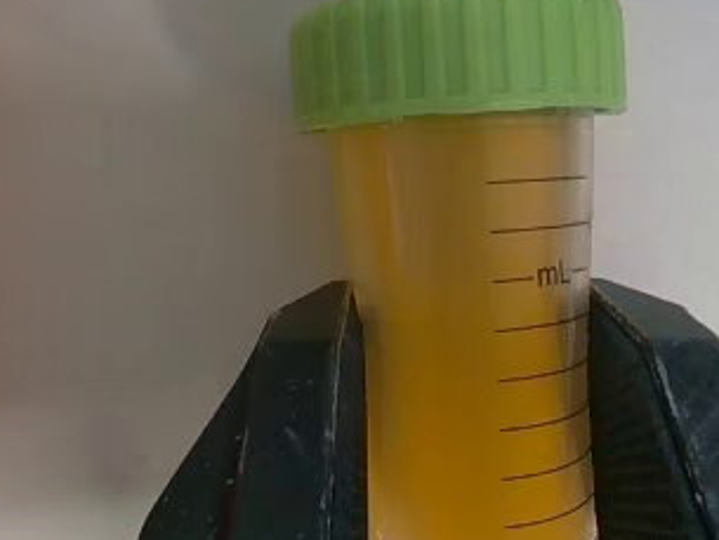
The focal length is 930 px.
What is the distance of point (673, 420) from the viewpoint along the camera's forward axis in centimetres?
7.3

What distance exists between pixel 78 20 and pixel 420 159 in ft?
0.146

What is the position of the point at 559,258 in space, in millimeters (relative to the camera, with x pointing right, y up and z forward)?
(20, 1, 90)

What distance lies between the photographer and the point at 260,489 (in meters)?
0.069

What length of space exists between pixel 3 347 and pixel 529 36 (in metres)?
0.067

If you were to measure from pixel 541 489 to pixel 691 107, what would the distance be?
2.15 inches

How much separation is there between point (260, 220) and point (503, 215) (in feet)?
0.108

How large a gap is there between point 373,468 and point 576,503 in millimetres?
21

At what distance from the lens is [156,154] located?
0.349 ft

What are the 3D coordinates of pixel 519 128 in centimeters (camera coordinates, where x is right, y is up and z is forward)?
(1.5, 1.3, 8.6)

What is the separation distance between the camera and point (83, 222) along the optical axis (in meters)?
0.106

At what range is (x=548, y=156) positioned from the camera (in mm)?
88

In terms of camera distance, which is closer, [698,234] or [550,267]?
[550,267]

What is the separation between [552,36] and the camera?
0.274 ft

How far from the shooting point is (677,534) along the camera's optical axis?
2.66 inches

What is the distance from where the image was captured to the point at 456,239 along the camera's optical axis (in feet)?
0.289

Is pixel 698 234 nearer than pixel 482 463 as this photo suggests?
No

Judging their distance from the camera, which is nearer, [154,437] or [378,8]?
[378,8]

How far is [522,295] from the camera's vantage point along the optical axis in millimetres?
89

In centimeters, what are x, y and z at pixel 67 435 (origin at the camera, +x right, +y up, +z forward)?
(-3.3, -1.9, 10.7)

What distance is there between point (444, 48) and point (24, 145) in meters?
0.050
